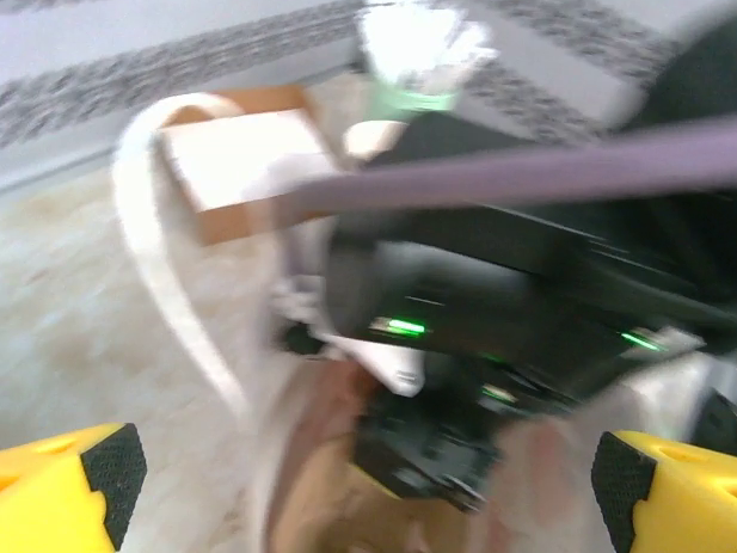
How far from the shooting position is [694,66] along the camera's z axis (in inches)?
5.07

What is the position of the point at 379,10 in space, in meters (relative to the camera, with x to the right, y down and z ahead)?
(0.012, -0.304, 0.535)

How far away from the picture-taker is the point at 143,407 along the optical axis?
41.4 cm

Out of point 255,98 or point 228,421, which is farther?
point 255,98

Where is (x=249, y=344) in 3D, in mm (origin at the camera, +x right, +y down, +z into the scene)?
(-121, 69, 475)

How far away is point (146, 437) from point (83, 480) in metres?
0.370

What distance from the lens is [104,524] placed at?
8.2 centimetres

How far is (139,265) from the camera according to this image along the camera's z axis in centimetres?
50.4

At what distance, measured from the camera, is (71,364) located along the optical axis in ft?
1.390

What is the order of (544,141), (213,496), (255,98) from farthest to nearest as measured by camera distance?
(544,141), (255,98), (213,496)

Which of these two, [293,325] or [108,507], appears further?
[293,325]

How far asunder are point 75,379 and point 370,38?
46.4 centimetres

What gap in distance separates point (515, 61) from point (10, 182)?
2.333 feet

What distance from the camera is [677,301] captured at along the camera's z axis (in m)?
0.121

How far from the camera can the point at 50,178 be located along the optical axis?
557 millimetres

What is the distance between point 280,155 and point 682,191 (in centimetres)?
55.8

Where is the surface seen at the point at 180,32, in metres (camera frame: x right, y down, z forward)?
(-0.240, -0.311, 0.595)

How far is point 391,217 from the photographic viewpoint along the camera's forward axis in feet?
0.390

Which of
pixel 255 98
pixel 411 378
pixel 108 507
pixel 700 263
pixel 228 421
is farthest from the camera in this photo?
pixel 255 98

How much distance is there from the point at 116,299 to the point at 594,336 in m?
0.462

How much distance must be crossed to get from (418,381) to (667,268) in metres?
0.121

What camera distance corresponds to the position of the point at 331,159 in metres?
0.646

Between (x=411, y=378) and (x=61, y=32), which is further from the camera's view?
(x=61, y=32)
